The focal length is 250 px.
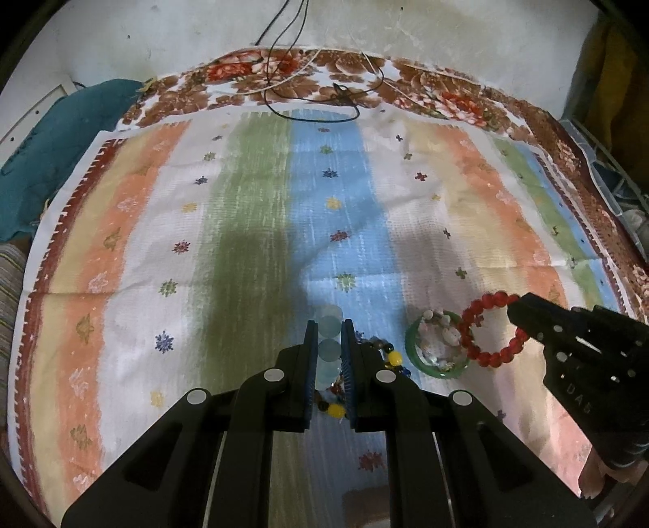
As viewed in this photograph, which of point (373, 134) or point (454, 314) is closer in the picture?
point (454, 314)

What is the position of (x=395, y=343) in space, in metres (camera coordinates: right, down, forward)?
(0.063, 0.071, 0.222)

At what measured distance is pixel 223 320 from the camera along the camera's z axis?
21.9 centimetres

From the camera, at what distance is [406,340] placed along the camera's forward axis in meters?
0.224

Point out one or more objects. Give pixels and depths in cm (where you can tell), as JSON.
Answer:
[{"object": "pale blue bead bracelet", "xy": [329, 349]}, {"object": "floral brown sheet", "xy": [467, 97], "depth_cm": 54.7}, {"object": "green bangle", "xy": [438, 345]}, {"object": "teal cushion", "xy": [61, 142]}]

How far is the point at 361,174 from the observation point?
0.341 meters

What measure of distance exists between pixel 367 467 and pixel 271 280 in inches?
7.90

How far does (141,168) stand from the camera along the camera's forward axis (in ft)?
1.066

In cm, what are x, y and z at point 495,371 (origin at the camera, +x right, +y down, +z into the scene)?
(17.7, 11.0, 20.6)

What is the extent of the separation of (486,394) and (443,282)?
135 millimetres

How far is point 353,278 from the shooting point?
253 millimetres

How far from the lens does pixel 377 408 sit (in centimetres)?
6.3

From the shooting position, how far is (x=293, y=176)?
327mm

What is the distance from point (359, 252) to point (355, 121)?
31.3cm

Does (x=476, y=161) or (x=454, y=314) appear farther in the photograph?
(x=476, y=161)

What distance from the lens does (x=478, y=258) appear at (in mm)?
280

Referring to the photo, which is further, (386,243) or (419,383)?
(386,243)

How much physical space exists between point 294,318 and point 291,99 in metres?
0.494
